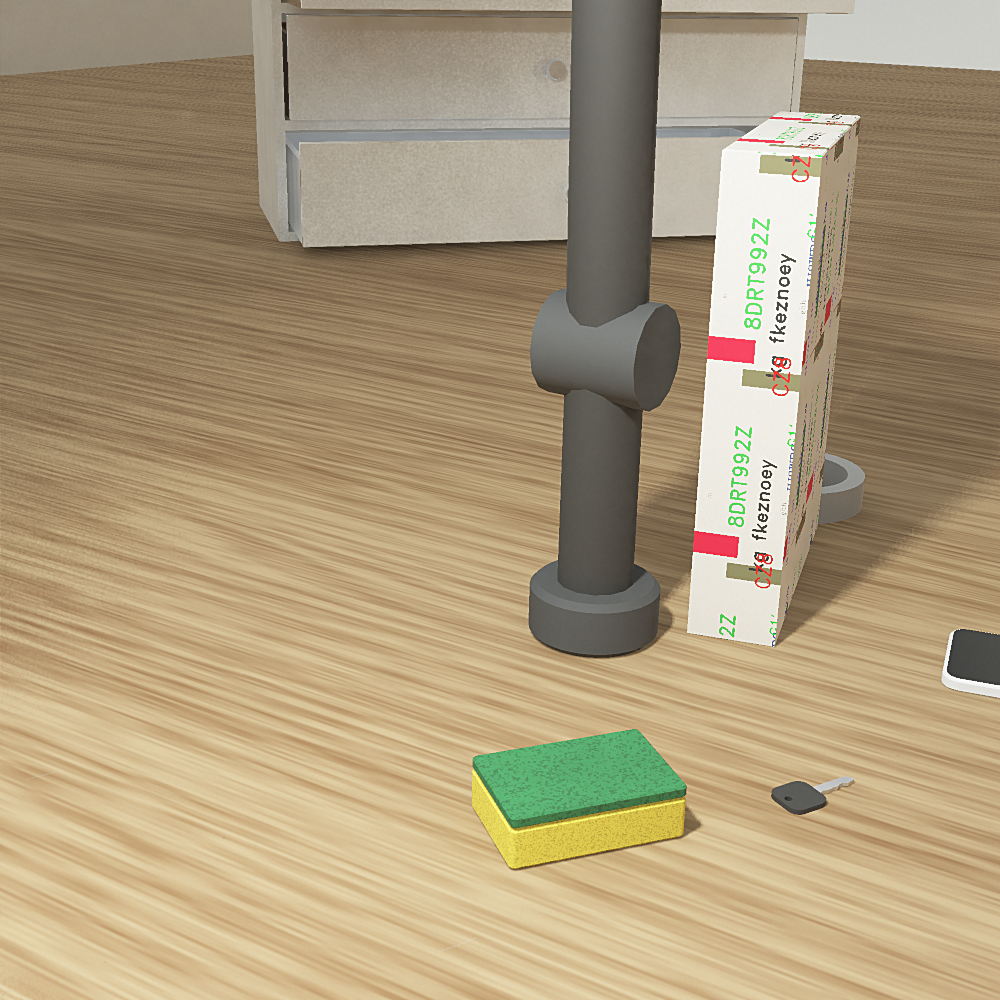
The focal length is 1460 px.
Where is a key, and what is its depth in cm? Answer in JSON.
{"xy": [806, 795], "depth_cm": 72.7}
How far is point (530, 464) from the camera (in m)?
1.184
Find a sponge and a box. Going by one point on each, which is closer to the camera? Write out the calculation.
Sponge: at (577, 797), depth ≈ 67.4 cm
Box: at (769, 368), depth ≈ 82.7 cm
Depths: 67.4 < 82.7
Closer: sponge
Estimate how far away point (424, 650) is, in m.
0.873
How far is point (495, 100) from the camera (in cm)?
200.6
